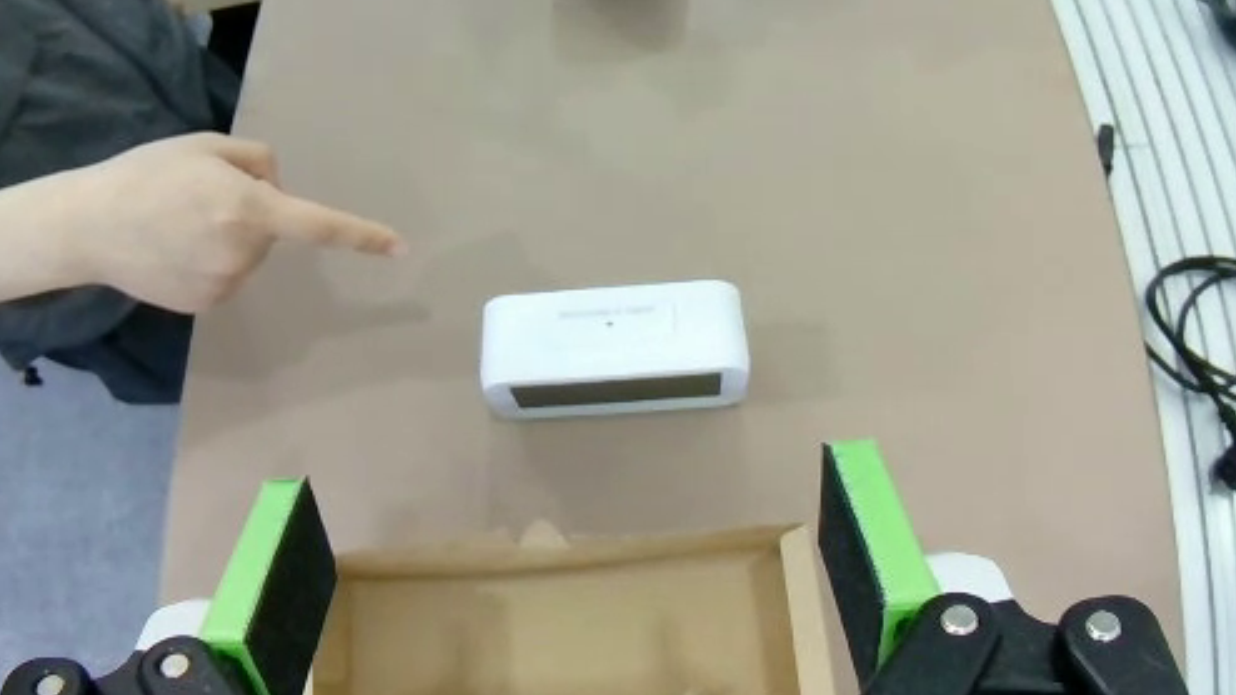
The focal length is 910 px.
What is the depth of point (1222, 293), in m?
0.607
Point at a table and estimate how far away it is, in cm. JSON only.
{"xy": [1204, 341], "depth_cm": 59.3}
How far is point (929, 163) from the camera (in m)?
0.546
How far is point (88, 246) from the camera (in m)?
0.389
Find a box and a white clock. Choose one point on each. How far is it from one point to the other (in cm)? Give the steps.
Box: pixel (579, 666), depth: about 44.3 cm
White clock: pixel (611, 348), depth: about 44.3 cm
Difference in the image plane: about 17.3 cm
Depth difference = 44.3 - 44.3 = 0.0 cm
Total distance = sqrt(difference in the image plane^2 + depth difference^2) = sqrt(17.3^2 + 0.0^2) = 17.3 cm
